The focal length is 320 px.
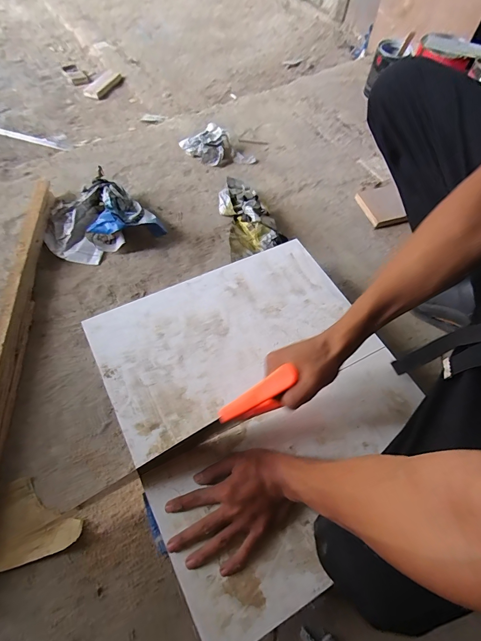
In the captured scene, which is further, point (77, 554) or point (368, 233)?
point (368, 233)

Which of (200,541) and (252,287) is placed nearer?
(200,541)

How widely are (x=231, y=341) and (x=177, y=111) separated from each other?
35.32 inches

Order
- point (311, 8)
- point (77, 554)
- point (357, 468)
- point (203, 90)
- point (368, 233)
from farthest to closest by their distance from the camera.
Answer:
point (311, 8) > point (203, 90) > point (368, 233) > point (77, 554) > point (357, 468)

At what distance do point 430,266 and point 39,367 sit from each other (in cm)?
62.8

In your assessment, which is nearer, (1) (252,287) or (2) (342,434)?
(2) (342,434)

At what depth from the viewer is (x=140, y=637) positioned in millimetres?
389

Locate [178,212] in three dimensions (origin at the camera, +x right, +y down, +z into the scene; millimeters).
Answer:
(-149, -259, 806)

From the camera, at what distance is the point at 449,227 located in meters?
0.333

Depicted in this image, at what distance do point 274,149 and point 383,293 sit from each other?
769 mm

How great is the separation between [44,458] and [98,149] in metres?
0.805

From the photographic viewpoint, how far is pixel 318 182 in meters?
0.890

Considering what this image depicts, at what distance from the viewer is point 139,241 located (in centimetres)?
72.9

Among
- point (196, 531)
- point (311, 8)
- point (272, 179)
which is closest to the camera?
point (196, 531)

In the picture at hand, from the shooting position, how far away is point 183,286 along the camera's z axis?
1.913 feet

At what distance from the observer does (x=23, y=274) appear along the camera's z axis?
2.097 feet

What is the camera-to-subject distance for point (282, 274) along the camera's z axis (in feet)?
1.993

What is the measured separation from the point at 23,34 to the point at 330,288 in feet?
5.125

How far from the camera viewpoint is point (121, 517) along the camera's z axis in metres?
0.463

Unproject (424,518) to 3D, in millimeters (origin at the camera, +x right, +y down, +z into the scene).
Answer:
(109, 117, 176)

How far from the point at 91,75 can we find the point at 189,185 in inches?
27.86

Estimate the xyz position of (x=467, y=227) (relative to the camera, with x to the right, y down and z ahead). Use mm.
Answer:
(231, -93, 327)

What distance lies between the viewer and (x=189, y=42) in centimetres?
143.3
